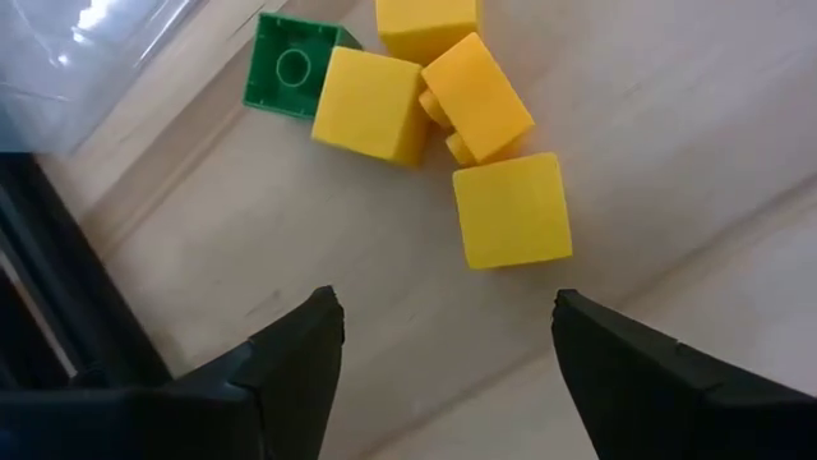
[request] From the camera's angle, does the yellow cube at (370, 116) head right if it's pushed away from the small yellow block at (512, 206)? Answer in JSON.
[reply] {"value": "no"}
[request] If this photo were flipped horizontally, left to right, would the small yellow block at (512, 206) be on the right or left side of the yellow cube at (370, 116)? Answer in JSON.
[reply] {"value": "left"}
